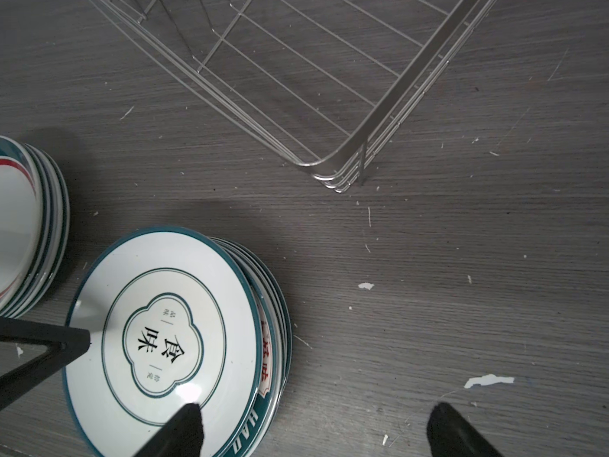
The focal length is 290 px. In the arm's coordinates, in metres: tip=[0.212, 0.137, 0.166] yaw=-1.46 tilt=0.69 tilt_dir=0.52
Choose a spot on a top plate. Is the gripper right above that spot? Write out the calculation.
Top plate: at (163, 344)
Where the gripper would land: (373, 344)
Error right in the picture ~ -0.160 m
Error up in the picture ~ 0.003 m
Picture right, in the arm's axes = (cos(yaw), sin(yaw)) = (cos(-1.46), sin(-1.46)) = (0.111, -0.994)
Picture up, in the arm's axes = (-sin(yaw), cos(yaw)) = (0.994, 0.111)
Move = error right * picture right + error up * picture up = -0.160 * (0.111, -0.994) + 0.003 * (0.994, 0.111) = (-0.015, 0.159) m
Target = tip + move = (0.212, 0.137) + (-0.015, 0.159) = (0.197, 0.296) m
Distance to move = sqrt((-0.015)**2 + 0.159**2) = 0.160 m
Lined up (within 0.02 m)? 0.160 >= 0.02, so no
